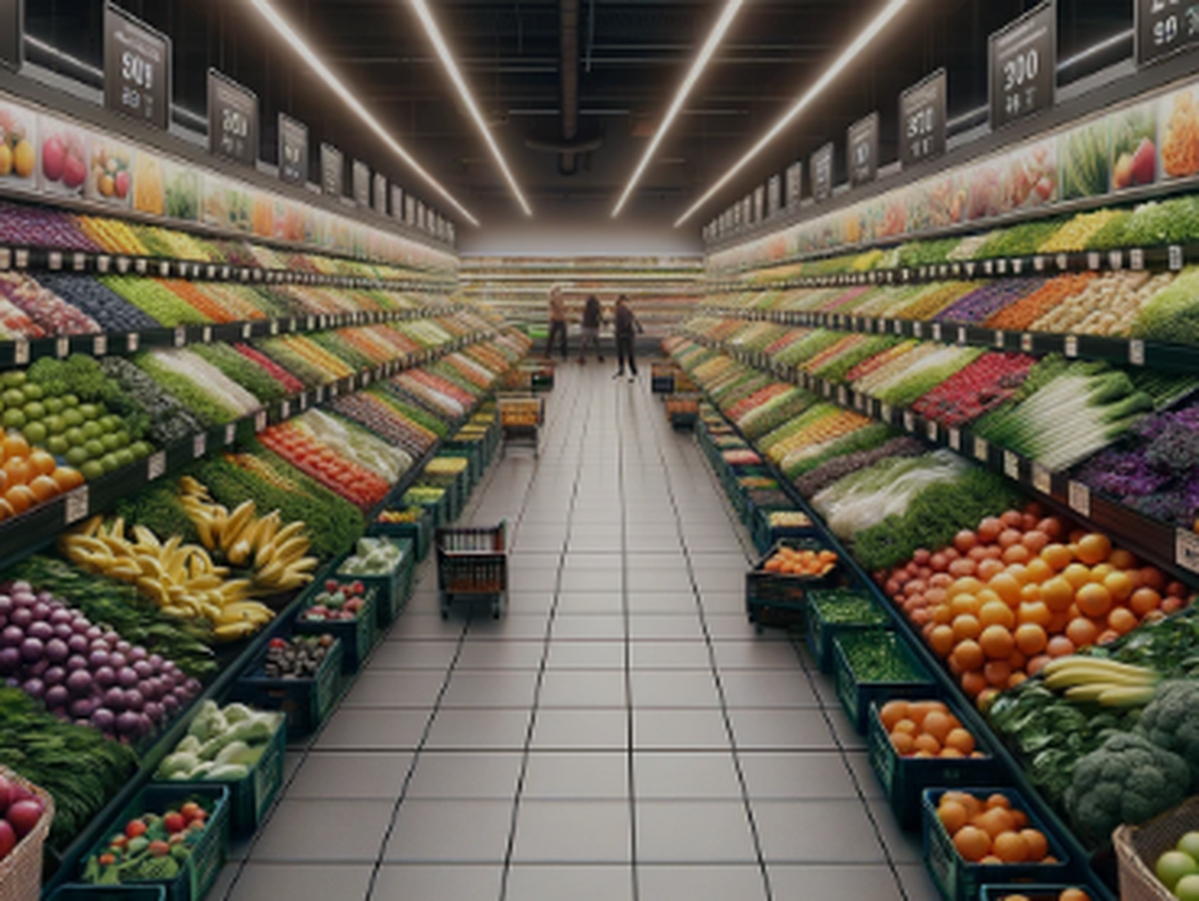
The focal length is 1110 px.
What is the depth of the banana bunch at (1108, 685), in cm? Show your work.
Endpoints: (1041, 670), (1155, 694)
Physical size ≈ 33.8 cm
Size in pixels = √((1155 - 1041)² + (694 - 670)²) = 116 px
Distance from the camera = focal length × physical size / size in pixels = 1110 × 33.8 / 116 = 323.4 cm
